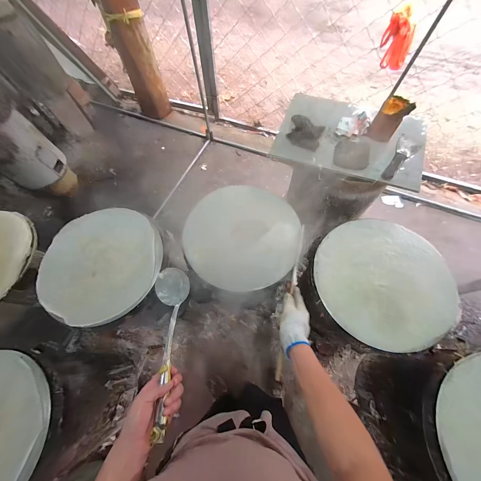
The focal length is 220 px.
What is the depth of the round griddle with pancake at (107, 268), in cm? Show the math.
Endpoints: (39, 267), (161, 267)
Real size ~ 39.0 cm
Size in pixels = 161 - 39 = 122 px
Depth = focal length * real size / size in pixels = 220 * 39.0 / 122 = 70.3 cm
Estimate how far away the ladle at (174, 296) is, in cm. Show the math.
Endpoints: (167, 267), (161, 443)
Real size ~ 38.6 cm
Size in pixels = sqrt((167 - 161)**2 + (443 - 267)**2) = 176 px
Depth = focal length * real size / size in pixels = 220 * 38.6 / 176 = 48.2 cm
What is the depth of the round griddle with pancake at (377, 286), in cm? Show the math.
Endpoints: (314, 286), (456, 286)
Real size ~ 41.9 cm
Size in pixels = 456 - 314 = 142 px
Depth = focal length * real size / size in pixels = 220 * 41.9 / 142 = 64.9 cm
